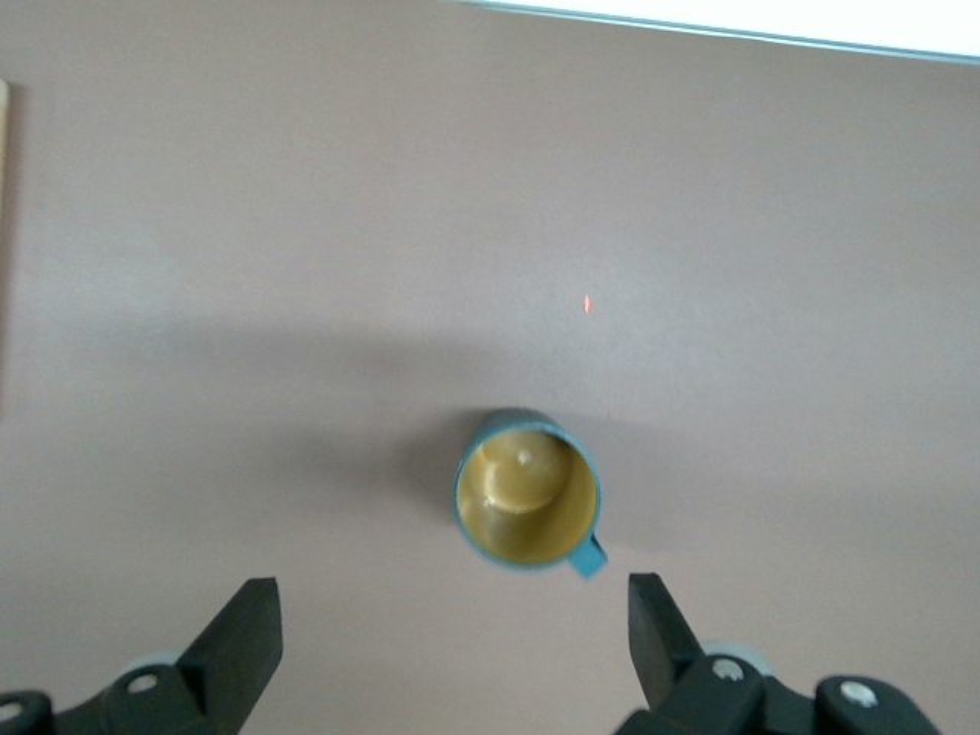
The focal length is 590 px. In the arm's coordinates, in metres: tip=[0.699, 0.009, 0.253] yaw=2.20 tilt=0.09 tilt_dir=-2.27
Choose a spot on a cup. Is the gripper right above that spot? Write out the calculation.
Cup: at (525, 489)
Going straight down, the gripper lands at: (482, 445)
Error right in the picture ≈ 0.030 m
Error up in the picture ≈ -0.032 m
Picture right, in the arm's axes = (cos(yaw), sin(yaw)) = (cos(2.20), sin(2.20)) = (-0.589, 0.808)
Picture up, in the arm's axes = (-sin(yaw), cos(yaw)) = (-0.808, -0.589)
Move = error right × picture right + error up × picture up = 0.030 × (-0.589, 0.808) + (-0.032) × (-0.808, -0.589) = (0.008, 0.043) m
New position = tip + move = (0.699, 0.009) + (0.008, 0.043) = (0.707, 0.052) m
Length of the move = √(0.008² + 0.043²) = 0.044 m
Lined up (within 0.02 m)? 0.044 ≥ 0.02, so no
